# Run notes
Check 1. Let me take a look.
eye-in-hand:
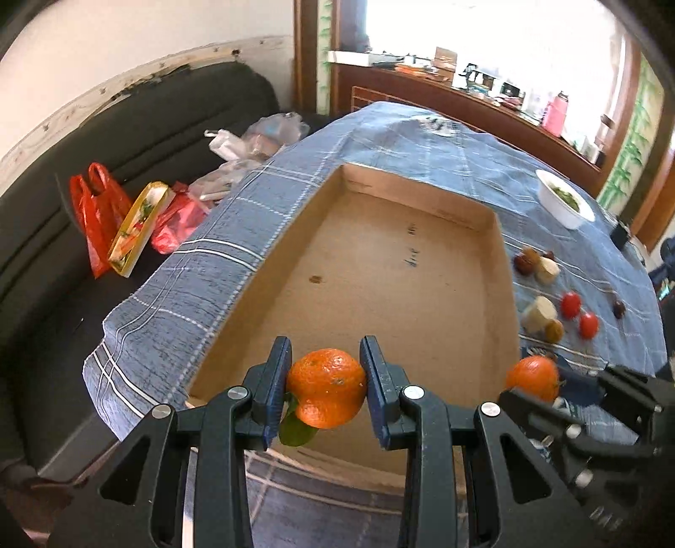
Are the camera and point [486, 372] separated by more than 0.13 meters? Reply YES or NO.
YES
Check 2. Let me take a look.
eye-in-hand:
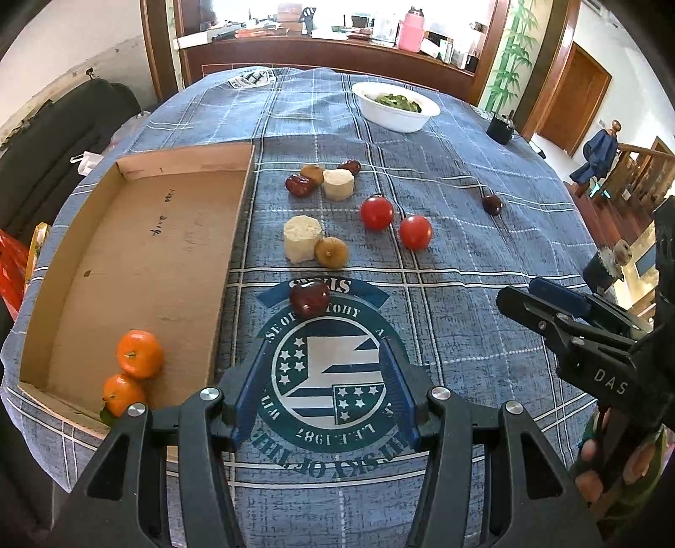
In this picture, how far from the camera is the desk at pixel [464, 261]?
Roughly 0.240 meters.
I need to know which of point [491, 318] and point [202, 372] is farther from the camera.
Point [491, 318] is further away.
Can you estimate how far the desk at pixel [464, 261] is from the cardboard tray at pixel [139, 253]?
Around 0.327 meters.
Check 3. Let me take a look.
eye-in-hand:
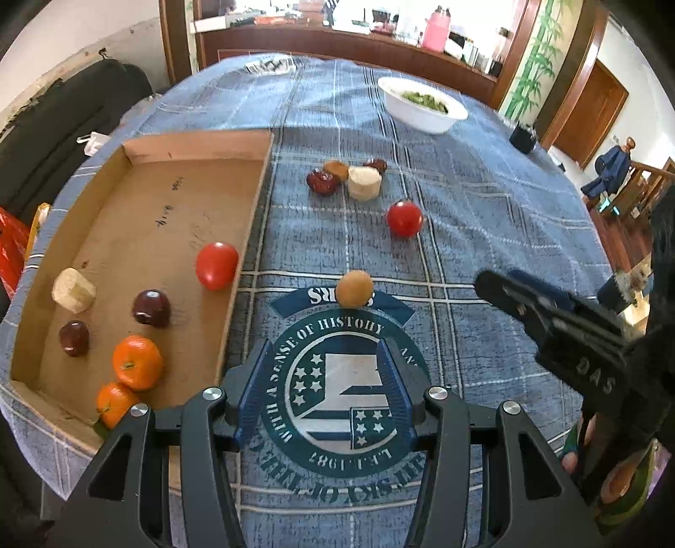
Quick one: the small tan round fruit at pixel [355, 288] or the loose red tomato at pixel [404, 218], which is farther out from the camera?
Looks like the loose red tomato.
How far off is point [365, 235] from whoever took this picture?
About 0.224 meters from the camera.
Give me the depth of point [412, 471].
Its depth is about 0.131 meters.
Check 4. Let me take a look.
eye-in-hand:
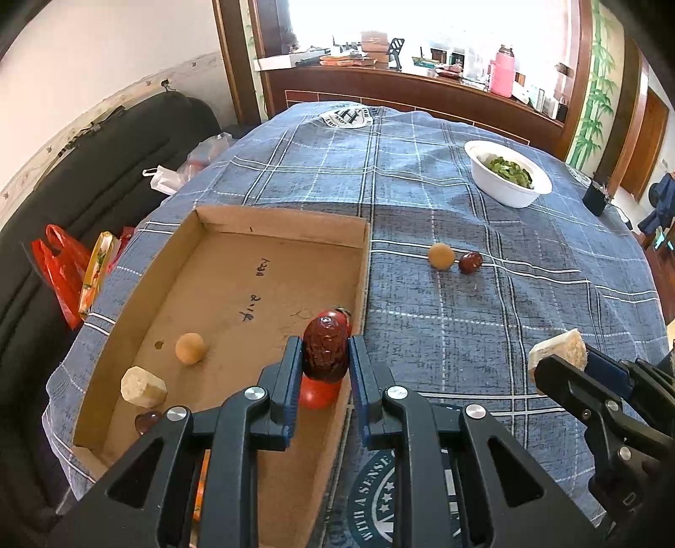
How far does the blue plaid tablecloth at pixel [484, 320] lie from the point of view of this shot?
I'd say 0.208 meters.
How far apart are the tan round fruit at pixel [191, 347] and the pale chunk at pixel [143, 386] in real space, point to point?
Around 0.054 meters.
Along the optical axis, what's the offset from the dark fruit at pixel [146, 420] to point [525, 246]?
By about 0.116 meters.
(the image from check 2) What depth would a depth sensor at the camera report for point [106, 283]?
Roughly 0.189 meters from the viewpoint.
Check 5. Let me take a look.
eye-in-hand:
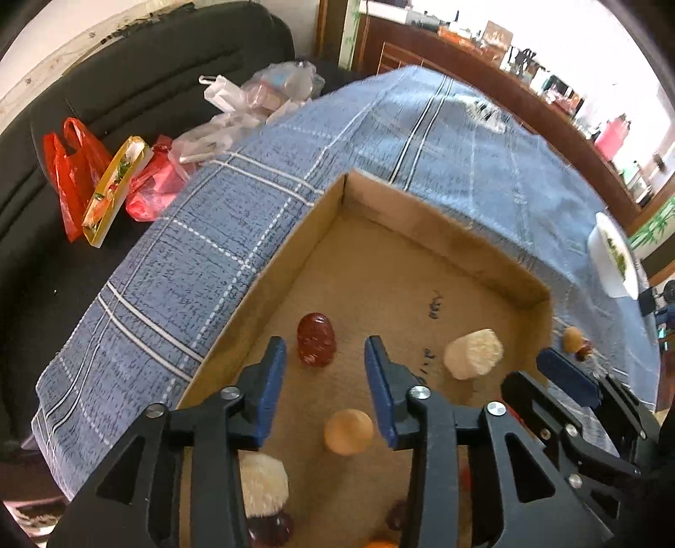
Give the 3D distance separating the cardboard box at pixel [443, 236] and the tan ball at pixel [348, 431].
Estimated: 0.151 meters.
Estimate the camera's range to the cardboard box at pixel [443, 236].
0.183 meters, roughly.
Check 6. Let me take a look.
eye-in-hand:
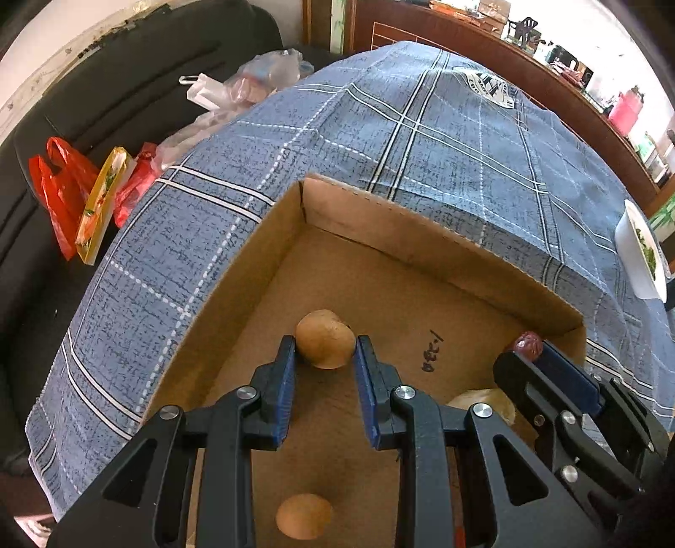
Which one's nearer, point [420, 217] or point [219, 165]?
Point [420, 217] is closer to the camera.
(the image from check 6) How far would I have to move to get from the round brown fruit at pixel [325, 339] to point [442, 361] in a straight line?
That's roughly 0.069 meters.
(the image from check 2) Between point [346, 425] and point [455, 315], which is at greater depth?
Point [455, 315], I'd say.
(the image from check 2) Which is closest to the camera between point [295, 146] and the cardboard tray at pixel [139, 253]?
The cardboard tray at pixel [139, 253], by the look of it.
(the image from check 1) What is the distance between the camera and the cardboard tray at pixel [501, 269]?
Its depth is about 0.219 meters.
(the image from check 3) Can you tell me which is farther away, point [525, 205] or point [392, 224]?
Point [525, 205] is further away.
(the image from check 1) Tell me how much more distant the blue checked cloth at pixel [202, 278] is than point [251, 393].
Looks like 0.132 meters.
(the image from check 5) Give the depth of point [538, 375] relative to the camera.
The camera is 0.136 meters from point [538, 375].
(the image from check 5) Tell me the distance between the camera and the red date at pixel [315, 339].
Close to 0.143 meters.
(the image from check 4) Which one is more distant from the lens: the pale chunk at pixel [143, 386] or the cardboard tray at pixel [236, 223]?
The cardboard tray is farther.
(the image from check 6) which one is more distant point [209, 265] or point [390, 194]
It would be point [390, 194].
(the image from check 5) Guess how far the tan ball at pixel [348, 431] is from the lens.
The tan ball at pixel [348, 431] sits about 0.116 meters away.
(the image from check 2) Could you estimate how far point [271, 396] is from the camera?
0.164 meters from the camera.
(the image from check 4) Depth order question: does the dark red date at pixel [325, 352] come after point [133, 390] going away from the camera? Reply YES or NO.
NO
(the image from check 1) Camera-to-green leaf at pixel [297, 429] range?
Roughly 0.092 meters from the viewpoint.
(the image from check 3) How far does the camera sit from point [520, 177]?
Roughly 0.331 meters from the viewpoint.
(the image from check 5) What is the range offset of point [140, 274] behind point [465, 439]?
About 0.086 meters.
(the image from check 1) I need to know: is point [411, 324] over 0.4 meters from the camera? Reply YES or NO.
NO
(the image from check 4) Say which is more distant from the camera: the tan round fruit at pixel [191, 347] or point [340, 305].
I think point [340, 305].
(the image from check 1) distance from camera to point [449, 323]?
It's roughly 0.207 meters from the lens.
